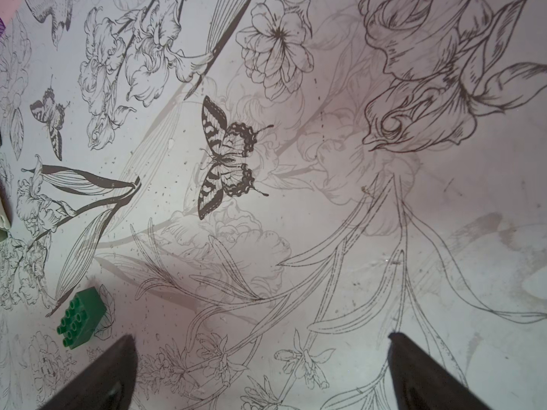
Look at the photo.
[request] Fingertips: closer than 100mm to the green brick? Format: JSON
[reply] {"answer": false}
